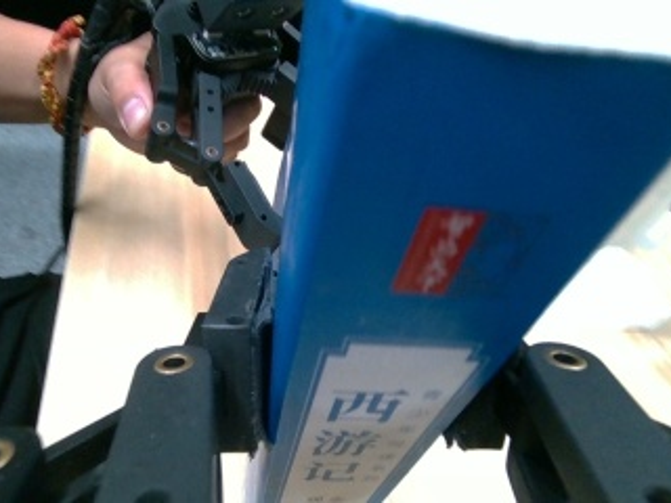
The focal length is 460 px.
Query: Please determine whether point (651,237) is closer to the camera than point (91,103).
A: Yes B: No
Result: B
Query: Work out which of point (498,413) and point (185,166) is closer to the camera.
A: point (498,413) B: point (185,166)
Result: A
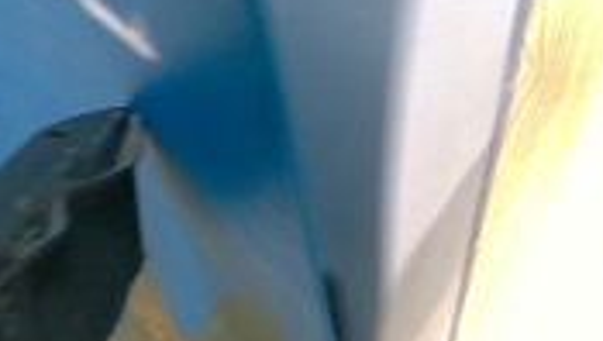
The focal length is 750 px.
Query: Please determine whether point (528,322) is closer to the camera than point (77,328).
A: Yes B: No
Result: B
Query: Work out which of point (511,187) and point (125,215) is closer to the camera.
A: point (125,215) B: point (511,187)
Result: A
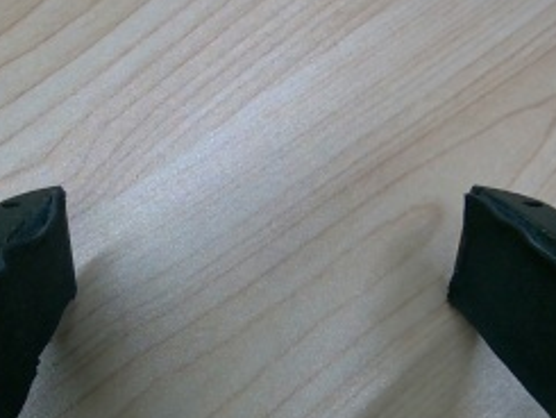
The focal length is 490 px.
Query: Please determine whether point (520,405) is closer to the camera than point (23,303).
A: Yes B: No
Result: B
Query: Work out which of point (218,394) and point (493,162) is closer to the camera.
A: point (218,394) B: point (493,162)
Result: A
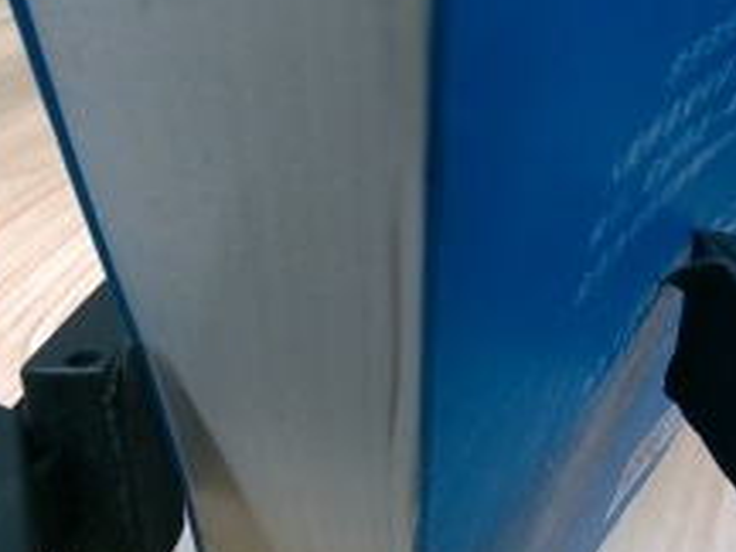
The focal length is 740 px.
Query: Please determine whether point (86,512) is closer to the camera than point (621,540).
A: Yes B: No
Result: A
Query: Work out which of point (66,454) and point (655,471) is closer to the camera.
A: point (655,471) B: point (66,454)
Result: B
